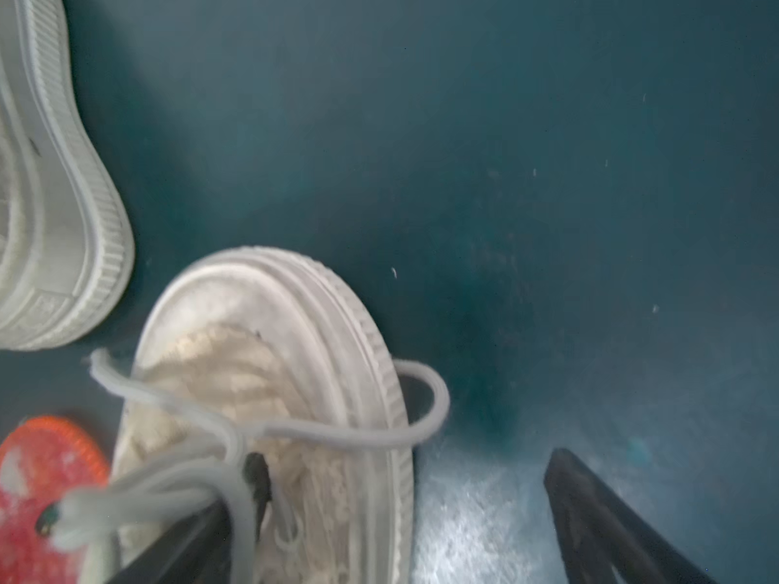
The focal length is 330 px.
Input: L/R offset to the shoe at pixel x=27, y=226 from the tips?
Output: 0.147 metres to the left.
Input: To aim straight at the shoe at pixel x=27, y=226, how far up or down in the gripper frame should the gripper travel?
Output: 0.051 metres up.
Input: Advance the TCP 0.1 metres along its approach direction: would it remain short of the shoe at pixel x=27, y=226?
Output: No.
